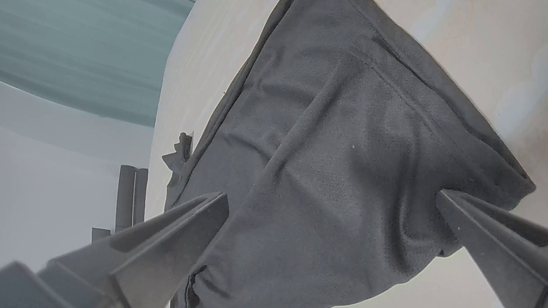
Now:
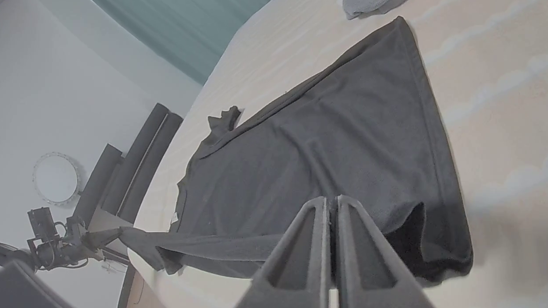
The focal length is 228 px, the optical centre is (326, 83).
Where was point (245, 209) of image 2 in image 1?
[231, 243]
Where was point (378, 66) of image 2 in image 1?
[311, 16]
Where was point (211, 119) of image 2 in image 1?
[166, 158]
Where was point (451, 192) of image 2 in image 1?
[467, 117]
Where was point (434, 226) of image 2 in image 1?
[466, 173]
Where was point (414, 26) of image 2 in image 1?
out of view
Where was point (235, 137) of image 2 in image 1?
[194, 166]
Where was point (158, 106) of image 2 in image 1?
[123, 168]
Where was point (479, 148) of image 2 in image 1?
[476, 49]
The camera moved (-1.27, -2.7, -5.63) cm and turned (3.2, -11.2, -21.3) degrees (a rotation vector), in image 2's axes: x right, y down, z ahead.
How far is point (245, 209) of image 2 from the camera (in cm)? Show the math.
In image 1: (231, 243)
Lens distortion: too large to triangulate
Depth by eye ≈ 28.4 cm
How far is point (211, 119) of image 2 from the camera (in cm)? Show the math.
In image 1: (166, 158)
Lens distortion: too large to triangulate
Depth by eye ≈ 55.8 cm
